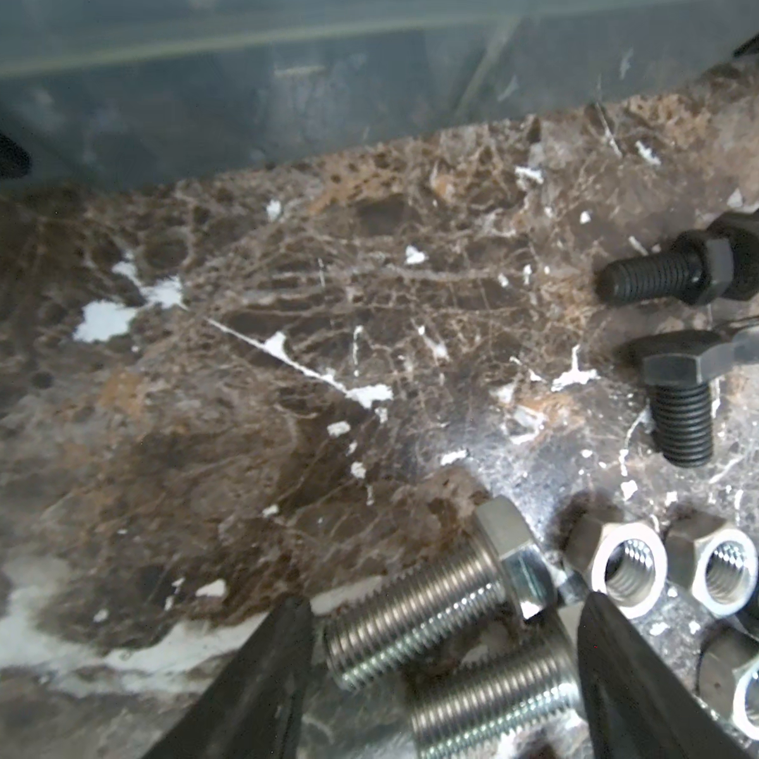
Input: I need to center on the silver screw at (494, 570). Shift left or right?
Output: right
